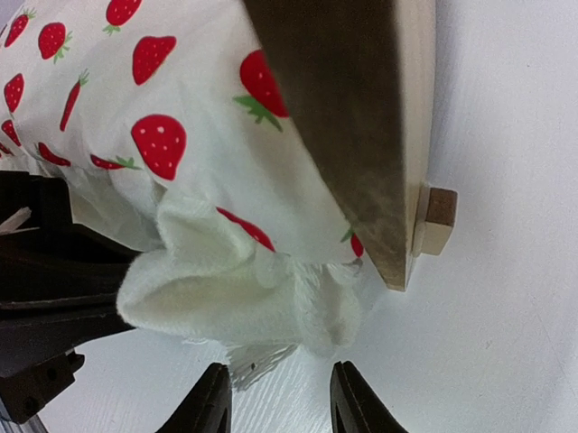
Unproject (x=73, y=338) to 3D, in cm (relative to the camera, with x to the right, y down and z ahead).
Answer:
(-6.3, 3.7, 7.4)

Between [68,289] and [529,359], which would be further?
[529,359]

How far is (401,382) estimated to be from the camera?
0.133 metres

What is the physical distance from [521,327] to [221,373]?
0.142m

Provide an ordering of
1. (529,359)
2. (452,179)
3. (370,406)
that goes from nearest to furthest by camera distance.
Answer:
(370,406) → (529,359) → (452,179)

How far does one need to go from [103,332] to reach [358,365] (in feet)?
0.399

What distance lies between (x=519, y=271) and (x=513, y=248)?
0.013 m

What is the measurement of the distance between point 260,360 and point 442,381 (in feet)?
0.319

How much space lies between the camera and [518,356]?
113 mm

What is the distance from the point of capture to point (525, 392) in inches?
4.14

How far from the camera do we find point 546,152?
0.438 ft

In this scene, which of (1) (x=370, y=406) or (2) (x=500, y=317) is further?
(2) (x=500, y=317)

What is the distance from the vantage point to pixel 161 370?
18.7 centimetres

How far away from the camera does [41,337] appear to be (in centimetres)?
6.8

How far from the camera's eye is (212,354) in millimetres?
176

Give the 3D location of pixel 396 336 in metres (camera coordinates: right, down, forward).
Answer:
(0.057, 0.060, 0.142)

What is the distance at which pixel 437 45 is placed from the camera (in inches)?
7.09
